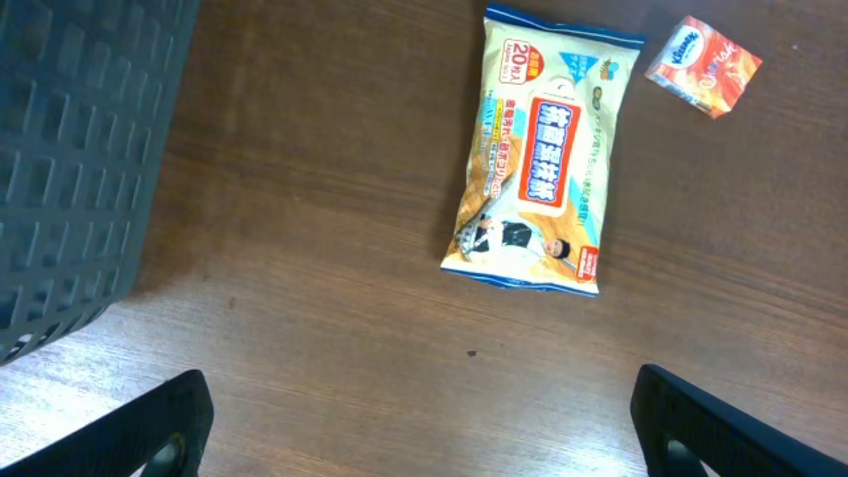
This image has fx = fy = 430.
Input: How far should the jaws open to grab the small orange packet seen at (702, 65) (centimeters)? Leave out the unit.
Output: 7.6
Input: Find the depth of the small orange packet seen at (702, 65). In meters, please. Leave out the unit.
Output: 0.358
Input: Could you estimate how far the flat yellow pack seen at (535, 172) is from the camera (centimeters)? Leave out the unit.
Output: 34.9
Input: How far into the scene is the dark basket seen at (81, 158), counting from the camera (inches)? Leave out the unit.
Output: 10.2
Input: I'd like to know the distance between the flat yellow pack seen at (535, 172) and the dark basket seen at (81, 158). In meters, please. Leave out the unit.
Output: 0.312
